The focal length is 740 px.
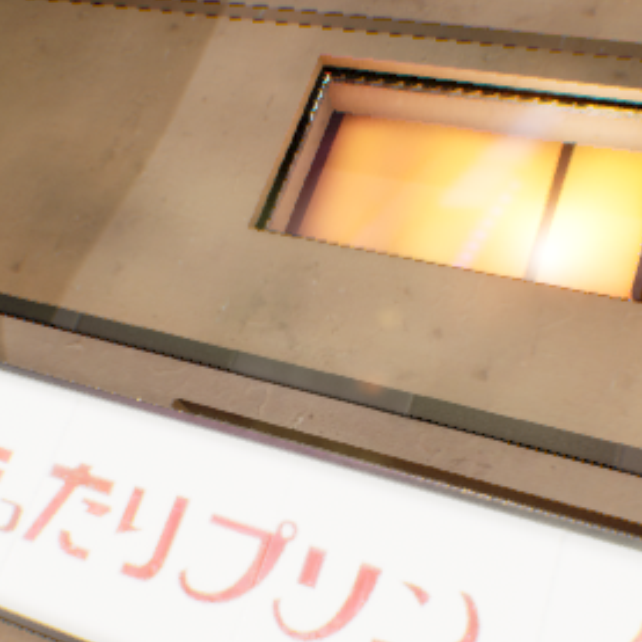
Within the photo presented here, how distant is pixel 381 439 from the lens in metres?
4.56

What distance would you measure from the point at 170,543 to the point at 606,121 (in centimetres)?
434

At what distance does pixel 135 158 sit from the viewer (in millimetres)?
6054

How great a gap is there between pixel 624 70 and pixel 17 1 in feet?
17.5

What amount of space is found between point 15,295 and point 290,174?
7.46 ft

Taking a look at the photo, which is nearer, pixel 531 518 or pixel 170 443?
pixel 531 518

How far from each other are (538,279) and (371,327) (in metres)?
1.43

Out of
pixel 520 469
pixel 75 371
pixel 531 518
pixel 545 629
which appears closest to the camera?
pixel 545 629

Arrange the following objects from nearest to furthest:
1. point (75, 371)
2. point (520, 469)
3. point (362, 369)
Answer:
point (520, 469), point (362, 369), point (75, 371)

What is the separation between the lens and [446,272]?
5.03 m

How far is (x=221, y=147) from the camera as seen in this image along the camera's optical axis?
5.93 metres

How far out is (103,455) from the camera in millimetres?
4615

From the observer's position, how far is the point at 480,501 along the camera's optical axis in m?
4.03

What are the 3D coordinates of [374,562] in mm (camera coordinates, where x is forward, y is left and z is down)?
(3976, -298, 1346)

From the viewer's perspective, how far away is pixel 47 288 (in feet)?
18.5

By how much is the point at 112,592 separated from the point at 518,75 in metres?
4.53

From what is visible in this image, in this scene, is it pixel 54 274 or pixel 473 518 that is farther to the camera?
pixel 54 274

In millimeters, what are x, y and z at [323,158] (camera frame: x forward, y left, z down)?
(6441, -22, -1314)

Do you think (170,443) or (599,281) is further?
(599,281)

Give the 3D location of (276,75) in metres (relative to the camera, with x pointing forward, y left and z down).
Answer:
(6.17, 0.34, -1.89)

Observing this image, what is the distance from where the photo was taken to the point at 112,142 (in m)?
6.19

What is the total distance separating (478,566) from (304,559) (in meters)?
0.96

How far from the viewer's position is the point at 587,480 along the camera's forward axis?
420cm
